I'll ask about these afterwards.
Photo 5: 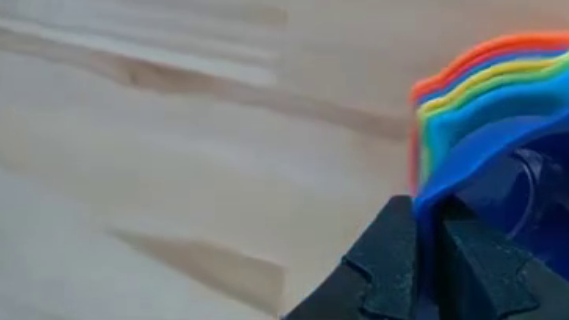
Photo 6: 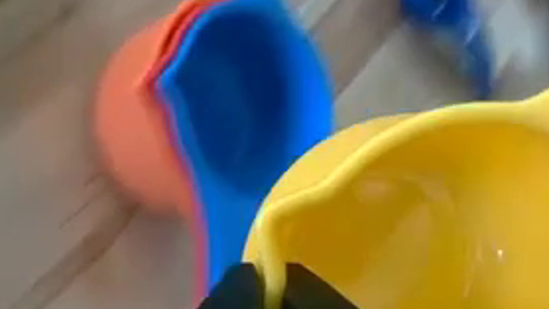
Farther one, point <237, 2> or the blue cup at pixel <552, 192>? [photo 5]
point <237, 2>
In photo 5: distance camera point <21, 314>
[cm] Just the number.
37.8
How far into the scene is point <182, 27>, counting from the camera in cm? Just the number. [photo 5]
27.2
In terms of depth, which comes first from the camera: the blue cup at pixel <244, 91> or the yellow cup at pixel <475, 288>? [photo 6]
yellow cup
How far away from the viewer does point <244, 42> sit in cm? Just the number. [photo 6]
24.1
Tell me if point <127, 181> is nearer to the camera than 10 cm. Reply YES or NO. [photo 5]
NO
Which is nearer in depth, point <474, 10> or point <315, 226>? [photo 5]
point <474, 10>
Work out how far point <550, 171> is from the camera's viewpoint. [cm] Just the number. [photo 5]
11.5
